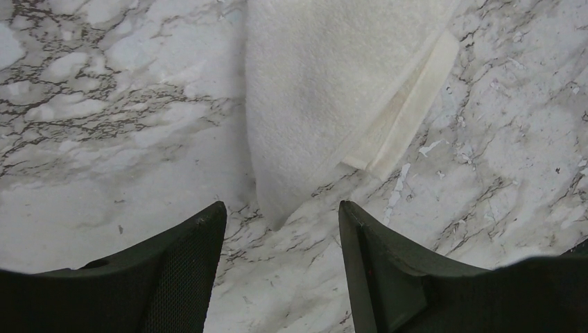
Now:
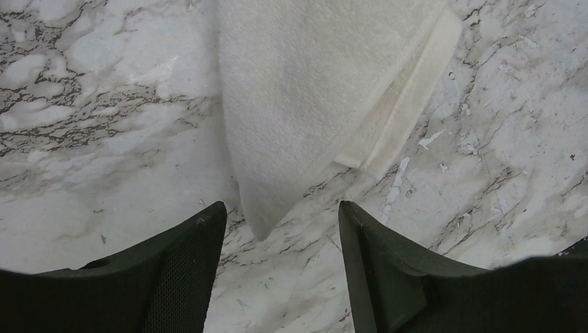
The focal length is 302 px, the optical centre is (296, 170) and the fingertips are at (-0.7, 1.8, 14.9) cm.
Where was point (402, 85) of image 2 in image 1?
[406, 95]
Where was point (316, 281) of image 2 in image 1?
[319, 281]
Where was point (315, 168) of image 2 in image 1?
[329, 164]
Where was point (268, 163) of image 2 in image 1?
[286, 157]
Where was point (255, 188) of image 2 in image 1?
[273, 180]
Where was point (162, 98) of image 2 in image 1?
[188, 97]
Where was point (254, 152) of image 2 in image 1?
[274, 147]
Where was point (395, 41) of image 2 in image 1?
[402, 54]
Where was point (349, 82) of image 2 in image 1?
[361, 88]
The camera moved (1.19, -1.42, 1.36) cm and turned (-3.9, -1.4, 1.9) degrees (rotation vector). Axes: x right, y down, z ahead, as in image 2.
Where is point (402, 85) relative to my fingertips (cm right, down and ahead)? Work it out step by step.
Same point in image 1: (406, 95)
Lens distortion: small
Without the rotation = (406, 95) rotated by (3.9, 1.4, -1.9) degrees = (414, 68)
Disparity in y = 68 - 85 = -17 px
Pixels from centre = 68 - 170 = -102 px
Depth = (focal length * move down - pixels from centre * move ahead) / disparity = (302 * (-1.42) - (-102) * 1.36) / (-17) = (-428.84 - (-138.72)) / (-17) = -290.12 / (-17) = 17.1 cm
Right of the camera = (x - centre x) * depth / focal length = (402 - 296) * 17.1 / 302 = 6.0 cm
Down from the camera = (y - centre y) * depth / focal length = (85 - 170) * 17.1 / 302 = -4.8 cm
From the fingertips = (right, down, depth) - fingertips = (6.0, -4.8, 17.1) - (-0.7, 1.8, 14.9) = (6.7, -6.6, 2.2) cm
Would the fingertips close on that exact spot? no
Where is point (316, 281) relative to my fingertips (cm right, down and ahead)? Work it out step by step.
Same point in image 1: (319, 281)
Lens distortion: small
Without the rotation = (319, 281) rotated by (3.9, 1.4, -1.9) degrees = (329, 258)
Disparity in y = 258 - 281 = -23 px
Pixels from centre = 258 - 170 = 88 px
Depth = (focal length * move down - pixels from centre * move ahead) / disparity = (302 * (-1.42) - 88 * 1.36) / (-23) = (-428.84 - 119.68) / (-23) = -548.52 / (-23) = 23.8 cm
Right of the camera = (x - centre x) * depth / focal length = (316 - 296) * 23.8 / 302 = 1.6 cm
Down from the camera = (y - centre y) * depth / focal length = (281 - 170) * 23.8 / 302 = 8.7 cm
From the fingertips = (right, down, depth) - fingertips = (1.6, 8.7, 23.8) - (-0.7, 1.8, 14.9) = (2.3, 6.9, 8.9) cm
Would the fingertips close on that exact spot? no
